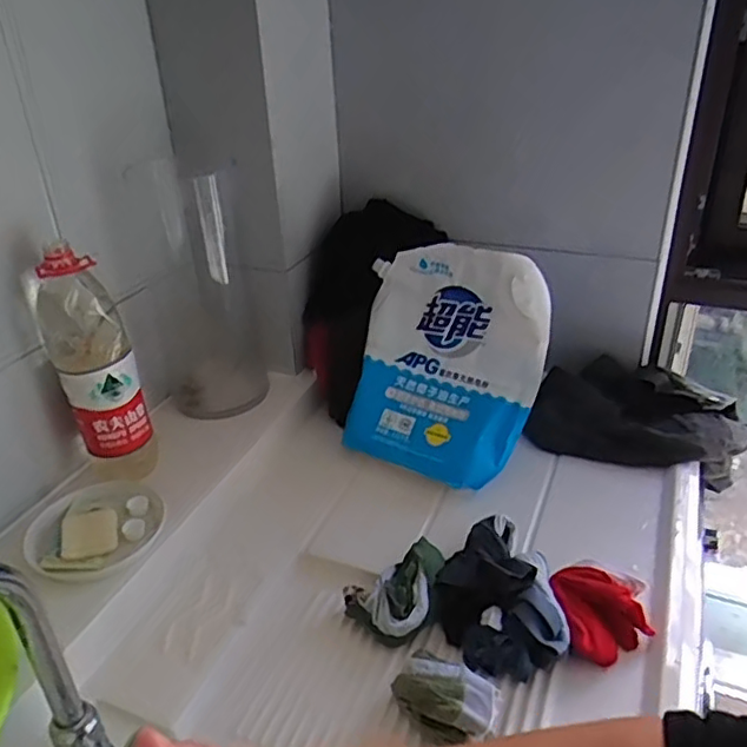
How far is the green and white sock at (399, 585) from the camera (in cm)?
74.0
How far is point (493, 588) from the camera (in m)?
0.695
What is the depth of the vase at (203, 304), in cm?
99.7
